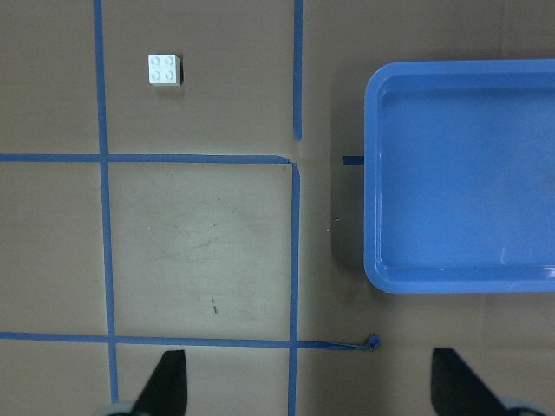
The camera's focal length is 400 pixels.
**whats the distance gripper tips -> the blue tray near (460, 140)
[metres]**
Approximately 0.408 metres.

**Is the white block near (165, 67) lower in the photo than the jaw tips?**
No.

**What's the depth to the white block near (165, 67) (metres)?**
Approximately 0.469 metres.

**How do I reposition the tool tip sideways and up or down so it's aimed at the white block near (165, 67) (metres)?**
0.149 metres to the left; 0.188 metres up.

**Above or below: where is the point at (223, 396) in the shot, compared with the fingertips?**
Below.

